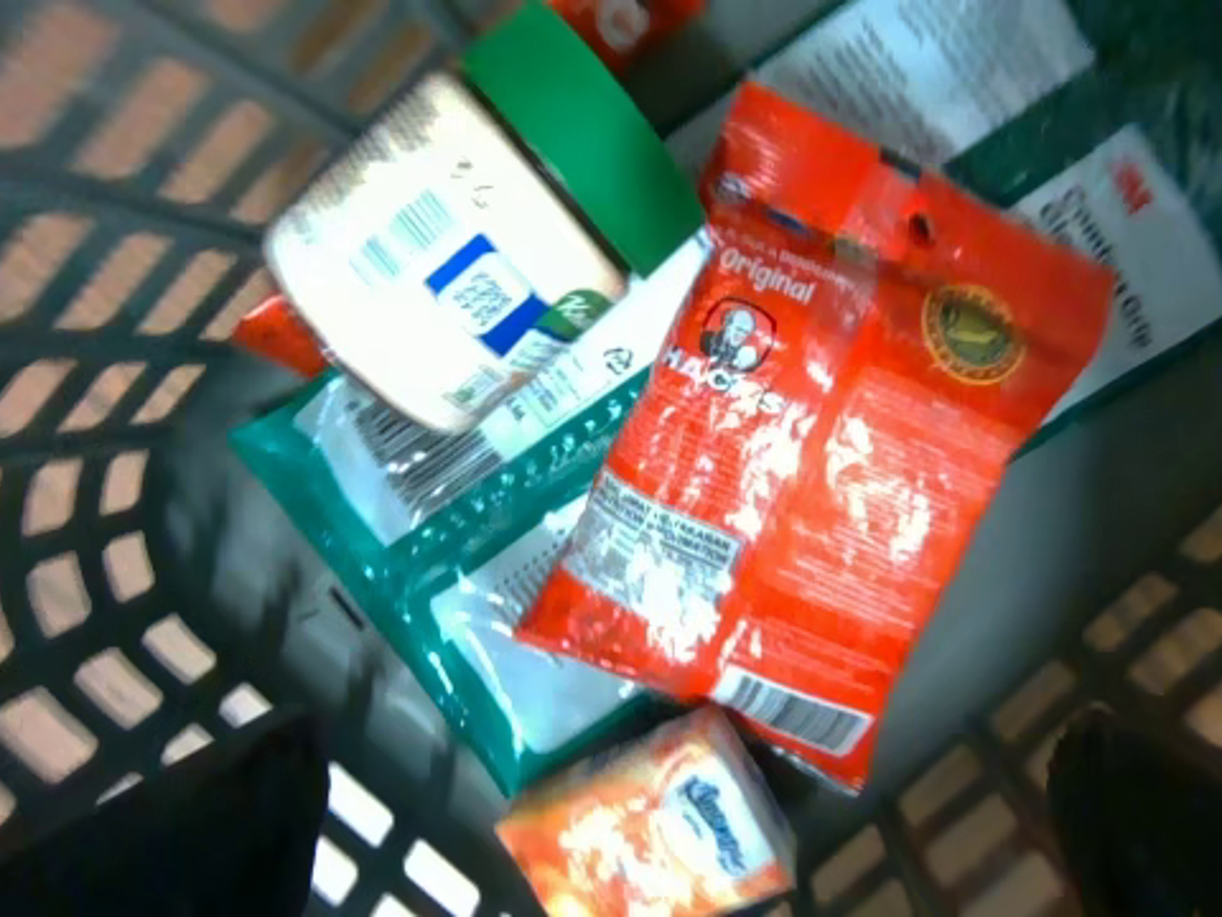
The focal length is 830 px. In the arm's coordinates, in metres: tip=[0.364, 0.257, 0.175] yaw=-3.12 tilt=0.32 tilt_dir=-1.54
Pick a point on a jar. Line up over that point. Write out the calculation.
Jar: pixel (474, 233)
Going straight down, the gripper lands at: (679, 527)
Error right in the picture ≈ -0.043 m
Error up in the picture ≈ 0.069 m
Picture right, in the arm's axes = (cos(yaw), sin(yaw)) = (cos(-3.12), sin(-3.12)) = (-1.000, -0.022)
Picture up, in the arm's axes = (-sin(yaw), cos(yaw)) = (0.022, -1.000)
Move = error right × picture right + error up × picture up = -0.043 × (-1.000, -0.022) + 0.069 × (0.022, -1.000) = (0.045, -0.068) m
New position = tip + move = (0.364, 0.257) + (0.045, -0.068) = (0.409, 0.189) m
Distance to move = √(0.045² + (-0.068)²) = 0.082 m
Lined up already (within 0.02 m)? 0.082 ≥ 0.02, so no
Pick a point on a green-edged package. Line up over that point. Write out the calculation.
Green-edged package: pixel (439, 543)
Going straight down, the gripper lands at: (679, 527)
Error right in the picture ≈ -0.070 m
Error up in the picture ≈ -0.011 m
Picture right, in the arm's axes = (cos(yaw), sin(yaw)) = (cos(-3.12), sin(-3.12)) = (-1.000, -0.022)
Picture up, in the arm's axes = (-sin(yaw), cos(yaw)) = (0.022, -1.000)
Move = error right × picture right + error up × picture up = -0.070 × (-1.000, -0.022) + (-0.011) × (0.022, -1.000) = (0.070, 0.013) m
New position = tip + move = (0.364, 0.257) + (0.070, 0.013) = (0.434, 0.270) m
Distance to move = √(0.070² + 0.013²) = 0.071 m
Lined up already (within 0.02 m)? 0.071 ≥ 0.02, so no
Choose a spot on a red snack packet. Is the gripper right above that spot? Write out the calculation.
Red snack packet: pixel (887, 332)
Going straight down, the gripper lands at: (679, 527)
Error right in the picture ≈ 0.051 m
Error up in the picture ≈ 0.050 m
Picture right, in the arm's axes = (cos(yaw), sin(yaw)) = (cos(-3.12), sin(-3.12)) = (-1.000, -0.022)
Picture up, in the arm's axes = (-sin(yaw), cos(yaw)) = (0.022, -1.000)
Move = error right × picture right + error up × picture up = 0.051 × (-1.000, -0.022) + 0.050 × (0.022, -1.000) = (-0.050, -0.051) m
New position = tip + move = (0.364, 0.257) + (-0.050, -0.051) = (0.314, 0.206) m
Distance to move = √((-0.050)² + (-0.051)²) = 0.071 m
Lined up (within 0.02 m)? 0.071 ≥ 0.02, so no
